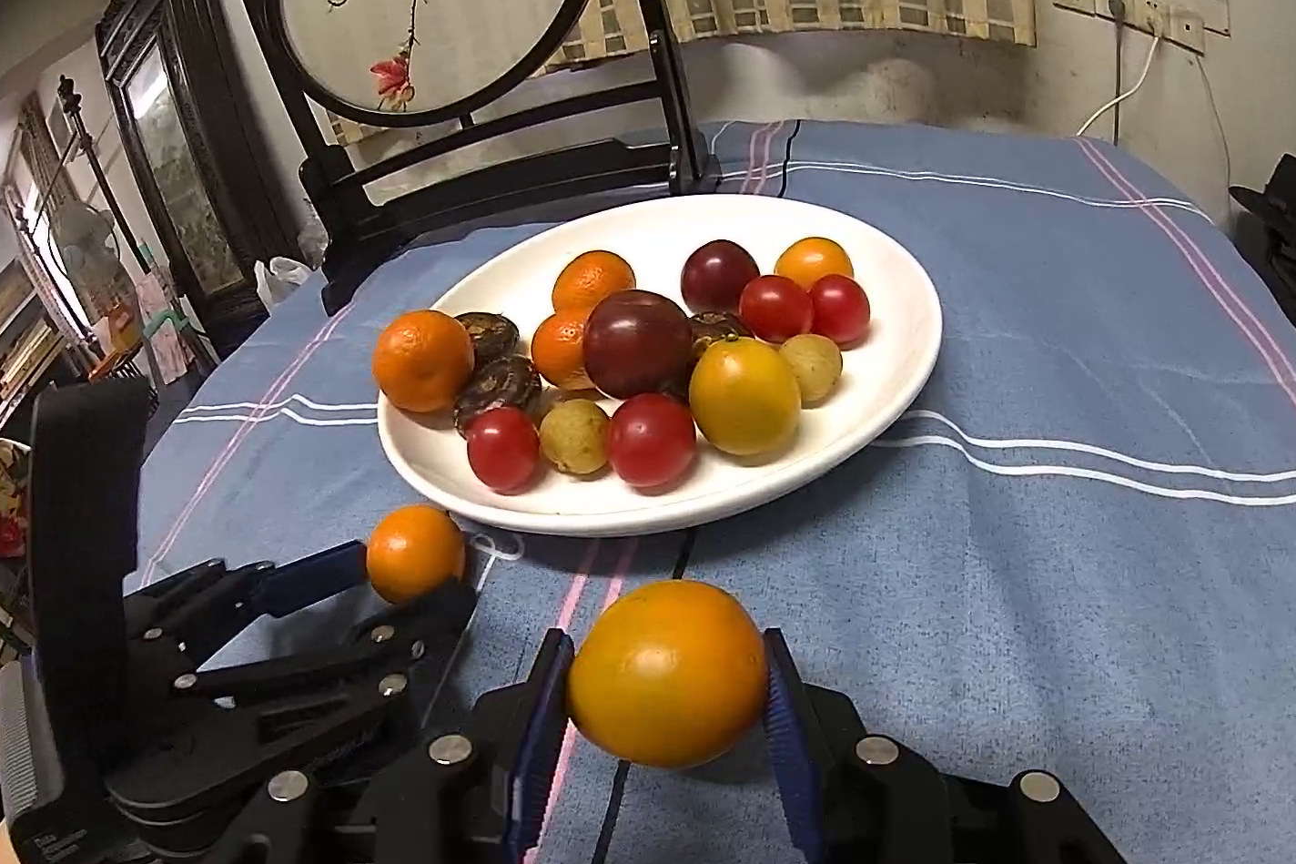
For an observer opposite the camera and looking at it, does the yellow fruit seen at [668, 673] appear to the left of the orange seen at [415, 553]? yes
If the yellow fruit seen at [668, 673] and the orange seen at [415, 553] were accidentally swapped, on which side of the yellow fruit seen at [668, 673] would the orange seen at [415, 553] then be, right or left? right
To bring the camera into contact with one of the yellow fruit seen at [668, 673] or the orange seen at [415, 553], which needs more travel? the orange
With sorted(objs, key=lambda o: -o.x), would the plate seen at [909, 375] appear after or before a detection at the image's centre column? before
